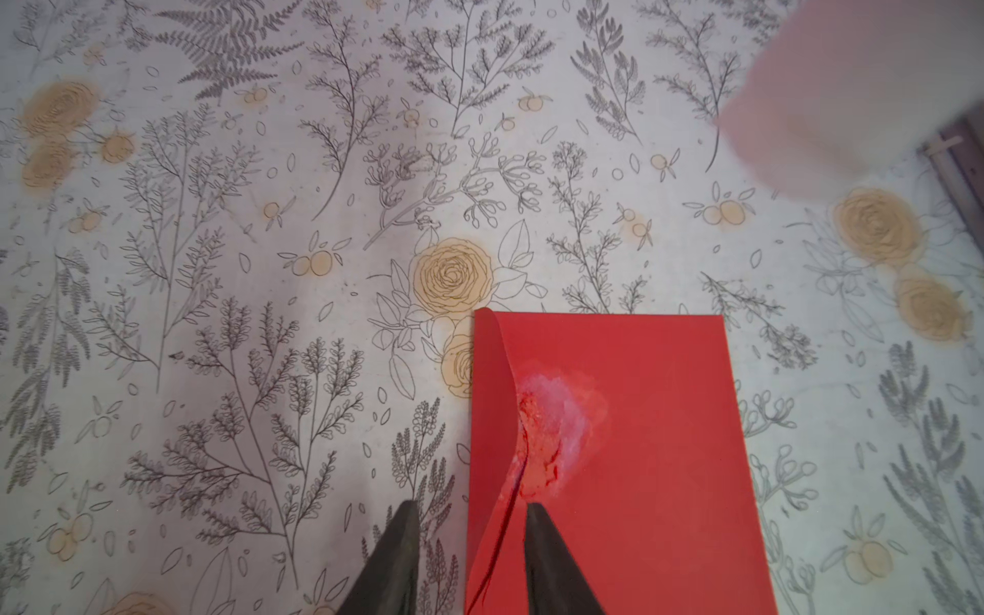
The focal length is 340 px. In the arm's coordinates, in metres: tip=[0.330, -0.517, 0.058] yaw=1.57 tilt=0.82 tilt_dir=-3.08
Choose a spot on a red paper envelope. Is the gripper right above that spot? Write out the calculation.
Red paper envelope: pixel (606, 428)
Where the gripper would land: (486, 500)
Gap right in the image ≈ 0.047 m
Gap up in the image ≈ 0.023 m
Image right, in the arm's axes = (cos(yaw), sin(yaw)) = (cos(1.57), sin(1.57)) = (0.001, 1.000)
Image up, in the arm's axes = (-sin(yaw), cos(yaw)) = (-1.000, 0.001)
Move = gap right × image right + gap up × image up = 0.047 × (0.001, 1.000) + 0.023 × (-1.000, 0.001) = (-0.023, 0.047) m
Goal = tip + move = (0.330, -0.517) + (-0.023, 0.047) = (0.307, -0.470) m
Length of the move = √((-0.023)² + 0.047²) = 0.052 m
Lined up (within 0.02 m)? 0.052 ≥ 0.02, so no
